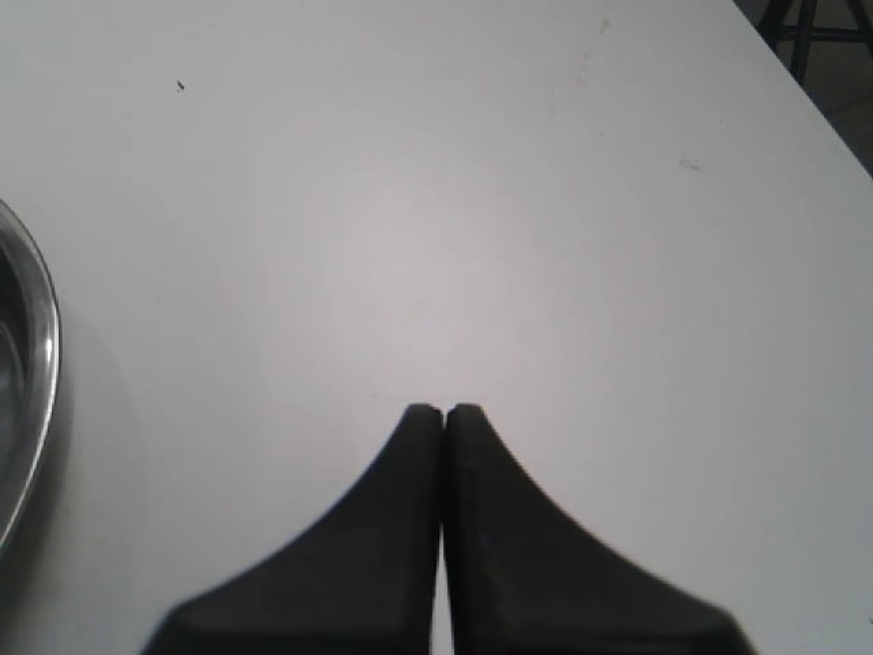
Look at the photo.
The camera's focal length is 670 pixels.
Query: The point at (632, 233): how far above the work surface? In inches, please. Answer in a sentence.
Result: It's 0 inches up.
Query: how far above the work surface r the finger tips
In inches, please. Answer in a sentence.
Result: The tips are 3 inches up.
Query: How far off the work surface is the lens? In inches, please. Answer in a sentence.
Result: The camera is at 8 inches.
